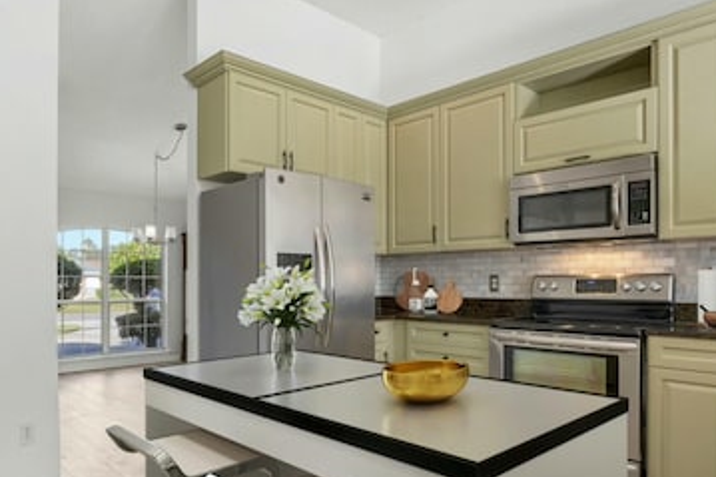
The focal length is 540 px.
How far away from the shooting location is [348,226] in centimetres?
355

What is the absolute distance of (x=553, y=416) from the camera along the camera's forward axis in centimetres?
132

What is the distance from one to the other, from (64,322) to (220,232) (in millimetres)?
5175

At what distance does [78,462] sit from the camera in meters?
3.07

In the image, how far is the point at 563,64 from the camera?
11.6 ft

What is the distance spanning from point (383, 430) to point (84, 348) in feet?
23.5

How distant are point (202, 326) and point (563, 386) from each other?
2.07 m

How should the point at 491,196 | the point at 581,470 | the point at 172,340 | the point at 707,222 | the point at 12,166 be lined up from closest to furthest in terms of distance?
1. the point at 581,470
2. the point at 12,166
3. the point at 707,222
4. the point at 491,196
5. the point at 172,340

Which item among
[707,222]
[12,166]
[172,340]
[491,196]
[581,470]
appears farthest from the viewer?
[172,340]

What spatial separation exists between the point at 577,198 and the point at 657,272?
61cm

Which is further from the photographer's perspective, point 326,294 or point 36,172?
point 326,294

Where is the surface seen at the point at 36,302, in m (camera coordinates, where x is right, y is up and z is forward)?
(-1.69, -0.33, 2.56)

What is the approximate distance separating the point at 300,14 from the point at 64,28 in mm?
1850

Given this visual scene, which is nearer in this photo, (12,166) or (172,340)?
(12,166)

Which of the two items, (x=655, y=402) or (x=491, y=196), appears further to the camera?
(x=491, y=196)

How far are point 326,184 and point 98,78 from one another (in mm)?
2911

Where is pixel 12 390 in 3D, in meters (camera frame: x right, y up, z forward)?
(-1.77, -0.78, 2.44)

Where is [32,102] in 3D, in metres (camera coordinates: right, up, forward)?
(-1.71, 0.72, 2.63)

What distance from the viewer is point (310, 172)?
3643 millimetres

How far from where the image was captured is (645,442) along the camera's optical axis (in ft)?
9.31

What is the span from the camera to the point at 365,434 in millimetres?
1131

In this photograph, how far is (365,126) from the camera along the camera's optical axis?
13.6 feet

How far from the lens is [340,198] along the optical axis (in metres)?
3.51
